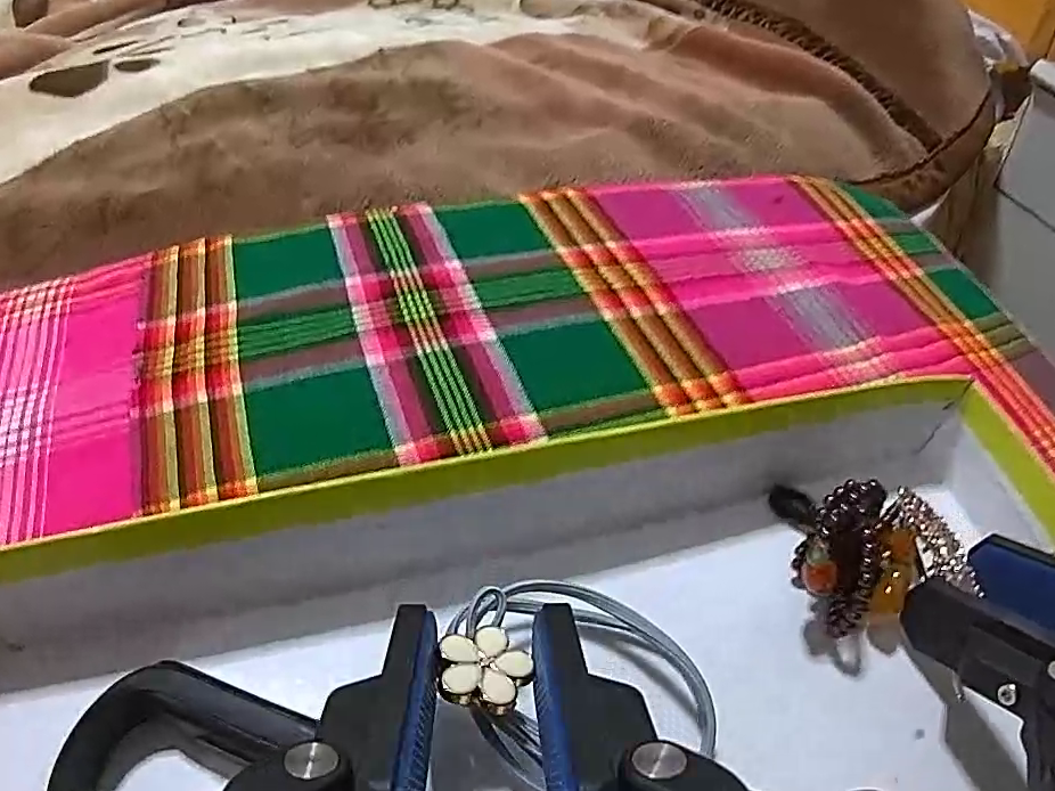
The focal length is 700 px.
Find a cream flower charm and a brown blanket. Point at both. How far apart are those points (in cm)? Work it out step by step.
Cream flower charm: pixel (481, 673), depth ~ 12.5 cm
Brown blanket: pixel (253, 55), depth ~ 50.8 cm
Offset in the image plane ~ 42.4 cm
Depth offset = 50.8 - 12.5 = 38.3 cm
Distance = sqrt(offset in the image plane**2 + depth offset**2) = sqrt(42.4**2 + 38.3**2) = 57.1 cm
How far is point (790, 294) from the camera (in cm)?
24.5
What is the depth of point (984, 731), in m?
0.132
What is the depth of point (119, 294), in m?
0.217
